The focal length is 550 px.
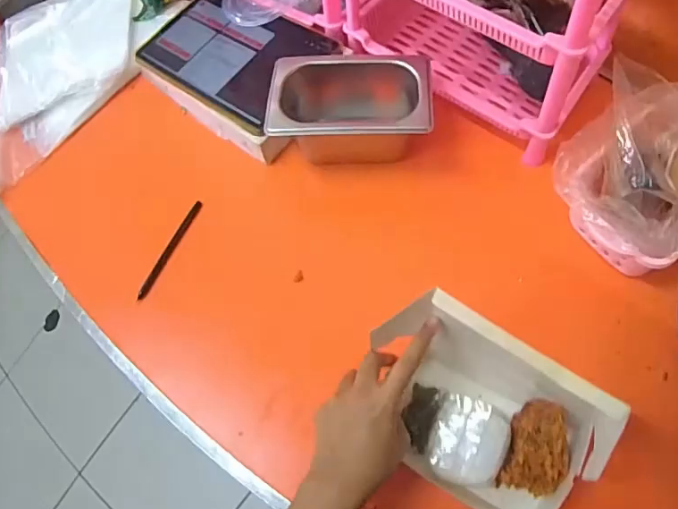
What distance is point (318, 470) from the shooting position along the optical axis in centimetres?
42.1

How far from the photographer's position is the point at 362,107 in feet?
2.269

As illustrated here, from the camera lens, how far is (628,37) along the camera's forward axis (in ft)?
2.434

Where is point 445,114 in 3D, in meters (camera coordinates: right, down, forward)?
(0.131, -0.172, 0.655)

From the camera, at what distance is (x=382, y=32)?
726 millimetres

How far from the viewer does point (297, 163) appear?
2.153ft

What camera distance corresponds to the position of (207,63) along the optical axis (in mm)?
672

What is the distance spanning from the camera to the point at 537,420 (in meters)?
0.454

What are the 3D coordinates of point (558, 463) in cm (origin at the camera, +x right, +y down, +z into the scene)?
(18.6, 19.9, 44.9)

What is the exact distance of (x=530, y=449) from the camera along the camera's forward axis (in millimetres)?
454

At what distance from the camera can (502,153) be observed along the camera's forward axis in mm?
630
